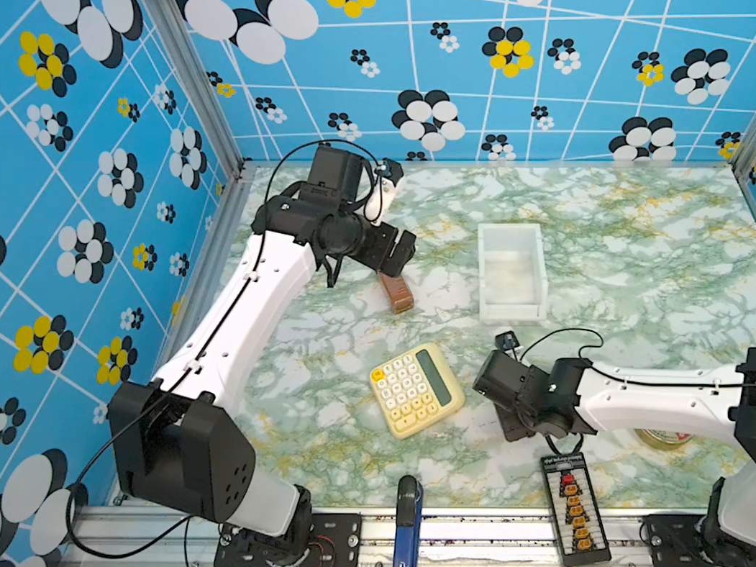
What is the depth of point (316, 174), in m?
0.624
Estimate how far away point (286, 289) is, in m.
0.528
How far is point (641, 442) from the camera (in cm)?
83.8
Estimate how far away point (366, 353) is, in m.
0.939
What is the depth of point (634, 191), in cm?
117.4
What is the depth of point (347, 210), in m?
0.678
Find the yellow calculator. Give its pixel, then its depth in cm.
(414, 390), 86.9 cm
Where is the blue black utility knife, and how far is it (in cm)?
(409, 490), 75.4 cm
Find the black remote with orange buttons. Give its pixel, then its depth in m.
(577, 515), 0.754 m
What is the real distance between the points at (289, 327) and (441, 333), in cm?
28.0
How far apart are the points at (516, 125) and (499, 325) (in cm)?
46.4
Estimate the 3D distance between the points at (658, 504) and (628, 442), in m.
0.091
